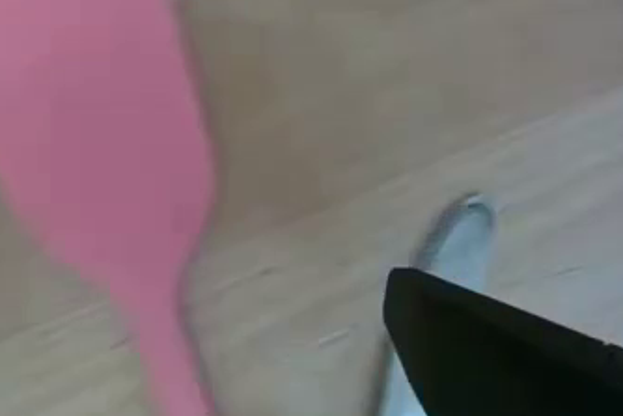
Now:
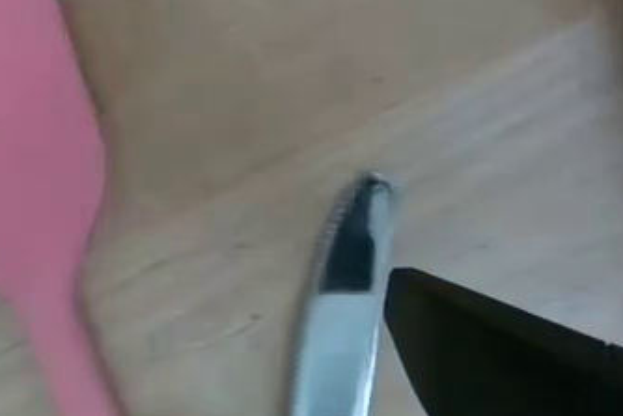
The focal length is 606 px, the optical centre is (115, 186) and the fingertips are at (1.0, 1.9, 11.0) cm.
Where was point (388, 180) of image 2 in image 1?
[487, 203]
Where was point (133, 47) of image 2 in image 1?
[252, 73]
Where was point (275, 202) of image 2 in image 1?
[376, 220]
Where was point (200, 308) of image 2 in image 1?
[296, 317]
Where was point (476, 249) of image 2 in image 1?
[570, 271]
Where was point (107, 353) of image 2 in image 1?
[206, 355]
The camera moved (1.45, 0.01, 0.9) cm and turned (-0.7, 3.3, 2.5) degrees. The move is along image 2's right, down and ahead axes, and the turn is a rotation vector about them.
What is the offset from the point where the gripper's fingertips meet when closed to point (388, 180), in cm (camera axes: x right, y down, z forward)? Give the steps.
Match in image 1: (487, 203)
Lens distortion: small
With the camera's turn undone = (487, 203) rotated by (0.7, -3.3, -2.5) degrees = (441, 180)
Shift in x = 441 - 388 = 53 px
Pixels from centre = 441 - 115 = 326 px
Depth = (focal length · move right - pixels from centre · move ahead) / shift = (606 · 1.45 - 326 · 0.9) / 53 = (878.7 - 293.4) / 53 = 585.3 / 53 = 11.0 cm
Right of the camera = (x - centre x) · depth / focal length = (388 - 115) · 11.0 / 606 = 5.0 cm
Down from the camera = (y - centre y) · depth / focal length = (180 - 186) · 11.0 / 606 = -0.1 cm
From the fingertips = (right, down, depth) - fingertips = (5.0, -0.1, 11.0) - (1.0, 1.9, 11.0) = (4.0, -2.0, 0.0) cm
Would closing now pinch that exact spot? no
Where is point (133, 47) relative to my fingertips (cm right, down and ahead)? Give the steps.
Match in image 1: (252, 73)
Lens distortion: small
With the camera's turn undone = (252, 73) rotated by (0.7, -3.3, -2.5) degrees = (211, 62)
Shift in x = 211 - 133 = 78 px
Pixels from centre = 211 - 115 = 96 px
Depth = (focal length · move right - pixels from centre · move ahead) / shift = (606 · 1.45 - 96 · 0.9) / 78 = (878.7 - 86.4) / 78 = 792.3 / 78 = 10.2 cm
Right of the camera = (x - centre x) · depth / focal length = (133 - 115) · 10.2 / 606 = 0.3 cm
Down from the camera = (y - centre y) · depth / focal length = (47 - 186) · 10.2 / 606 = -2.3 cm
From the fingertips = (right, down, depth) - fingertips = (0.3, -2.3, 10.2) - (1.0, 1.9, 11.0) = (-0.7, -4.2, -0.8) cm
Would closing now pinch that exact spot? no
